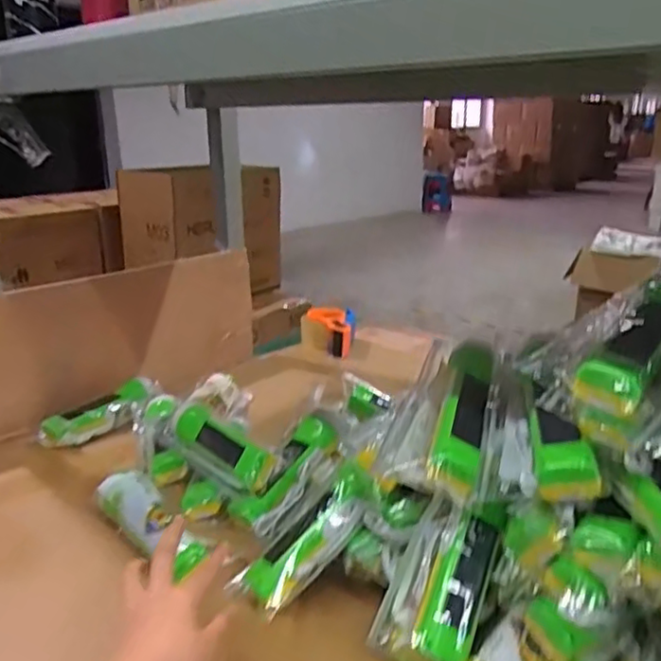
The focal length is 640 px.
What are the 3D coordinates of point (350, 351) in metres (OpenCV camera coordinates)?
(0.042, 0.043, 1.311)

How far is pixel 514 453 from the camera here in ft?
1.649

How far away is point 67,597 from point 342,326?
2.444 ft

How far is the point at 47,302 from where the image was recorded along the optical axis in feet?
3.282

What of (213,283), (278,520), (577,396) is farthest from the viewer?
(213,283)

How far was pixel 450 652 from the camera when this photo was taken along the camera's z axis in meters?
0.486

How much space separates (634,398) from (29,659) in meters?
0.653

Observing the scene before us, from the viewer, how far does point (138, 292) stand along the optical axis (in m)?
1.095

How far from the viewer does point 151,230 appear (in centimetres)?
254.1

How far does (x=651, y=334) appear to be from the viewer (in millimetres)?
481

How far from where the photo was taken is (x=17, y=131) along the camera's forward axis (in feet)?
2.518

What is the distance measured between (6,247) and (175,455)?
1986 millimetres

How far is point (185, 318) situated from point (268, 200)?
1.761m

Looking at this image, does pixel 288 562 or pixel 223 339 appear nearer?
pixel 288 562

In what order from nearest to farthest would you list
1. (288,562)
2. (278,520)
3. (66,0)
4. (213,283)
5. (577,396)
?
(577,396)
(288,562)
(278,520)
(66,0)
(213,283)

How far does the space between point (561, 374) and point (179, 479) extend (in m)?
0.519

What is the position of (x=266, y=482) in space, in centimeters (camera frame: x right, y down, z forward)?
(-7.1, 16.9, 71.4)

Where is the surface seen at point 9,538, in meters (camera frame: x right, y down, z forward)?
(-0.358, 0.232, 0.716)

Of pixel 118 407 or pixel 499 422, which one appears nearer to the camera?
pixel 499 422

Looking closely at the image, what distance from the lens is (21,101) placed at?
2.481ft

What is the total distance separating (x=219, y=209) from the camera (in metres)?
1.205

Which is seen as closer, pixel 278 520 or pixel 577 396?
pixel 577 396

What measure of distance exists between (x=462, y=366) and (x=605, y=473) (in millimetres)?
190
